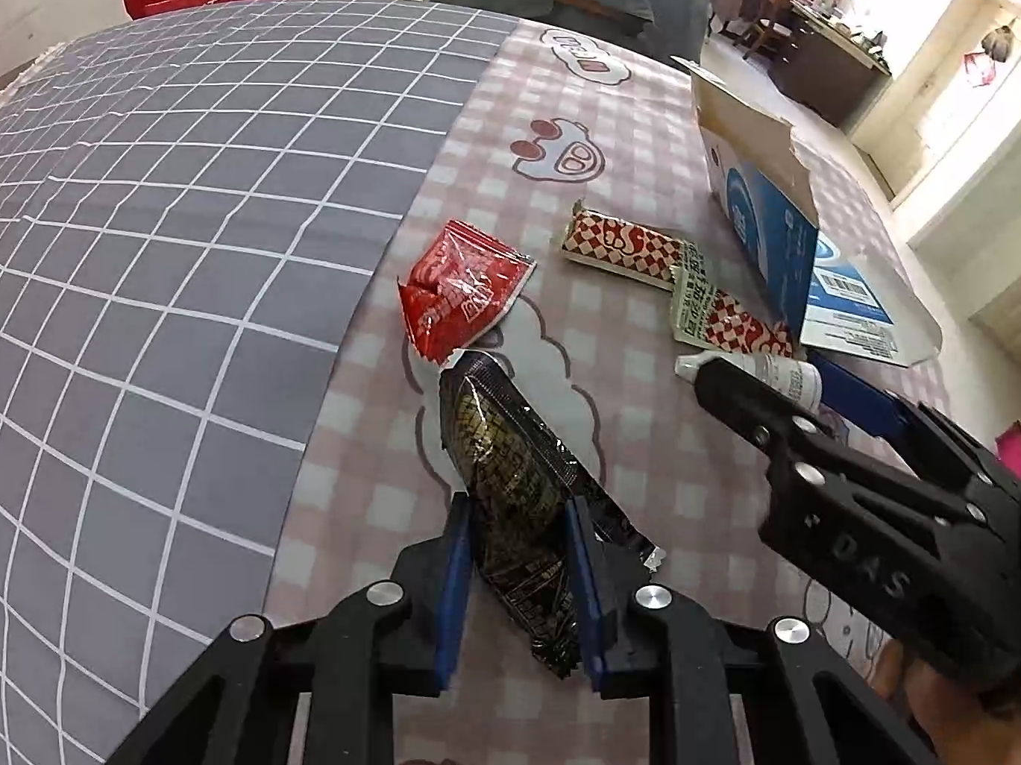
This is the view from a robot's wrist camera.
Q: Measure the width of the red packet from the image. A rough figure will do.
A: ~0.04 m.
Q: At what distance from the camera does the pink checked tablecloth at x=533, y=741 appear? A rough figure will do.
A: ~0.11 m.
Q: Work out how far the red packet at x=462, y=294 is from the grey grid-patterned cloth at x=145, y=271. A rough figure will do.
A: ~0.14 m.
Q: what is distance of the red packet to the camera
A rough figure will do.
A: ~0.15 m.
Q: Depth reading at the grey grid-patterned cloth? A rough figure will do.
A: ~0.14 m.
